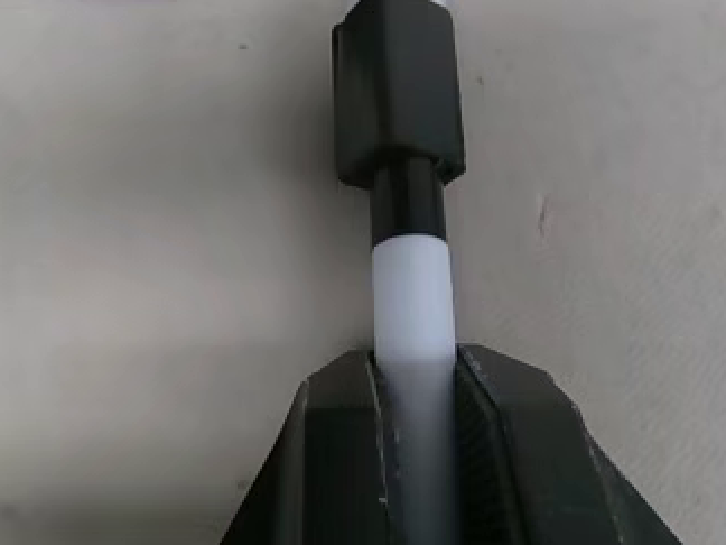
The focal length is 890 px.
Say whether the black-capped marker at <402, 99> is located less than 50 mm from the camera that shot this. No.
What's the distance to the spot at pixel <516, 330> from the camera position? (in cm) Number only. 10.8
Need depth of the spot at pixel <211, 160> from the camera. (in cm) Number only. 11.6
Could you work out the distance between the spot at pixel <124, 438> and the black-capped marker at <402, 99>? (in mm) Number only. 50
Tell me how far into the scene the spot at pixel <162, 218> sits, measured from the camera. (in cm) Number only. 11.2
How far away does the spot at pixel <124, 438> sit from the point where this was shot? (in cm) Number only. 10.0
